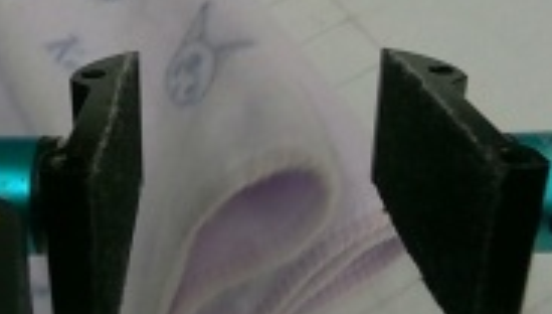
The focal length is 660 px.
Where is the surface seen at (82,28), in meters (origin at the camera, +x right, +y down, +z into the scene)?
(-0.060, -0.040, 0.195)

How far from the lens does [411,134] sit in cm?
9.7

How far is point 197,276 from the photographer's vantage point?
13.9 centimetres

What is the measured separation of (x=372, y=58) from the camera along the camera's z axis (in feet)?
0.67

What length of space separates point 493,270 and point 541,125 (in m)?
0.13

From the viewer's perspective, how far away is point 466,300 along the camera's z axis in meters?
0.09

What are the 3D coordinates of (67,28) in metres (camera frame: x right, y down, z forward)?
(-0.065, -0.040, 0.196)

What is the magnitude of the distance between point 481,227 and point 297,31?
139 mm

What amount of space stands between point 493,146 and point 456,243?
13 millimetres

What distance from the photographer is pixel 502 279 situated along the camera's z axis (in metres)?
0.08

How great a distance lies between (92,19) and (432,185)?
0.14 meters

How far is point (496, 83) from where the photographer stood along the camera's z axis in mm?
202

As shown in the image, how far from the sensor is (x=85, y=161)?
0.242 feet

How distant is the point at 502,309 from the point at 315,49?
0.13 metres

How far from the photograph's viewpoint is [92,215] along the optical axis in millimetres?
74

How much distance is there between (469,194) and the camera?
8.2cm

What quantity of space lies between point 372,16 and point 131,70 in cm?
12.8

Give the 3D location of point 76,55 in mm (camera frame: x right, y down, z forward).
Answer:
(-60, -30, 191)
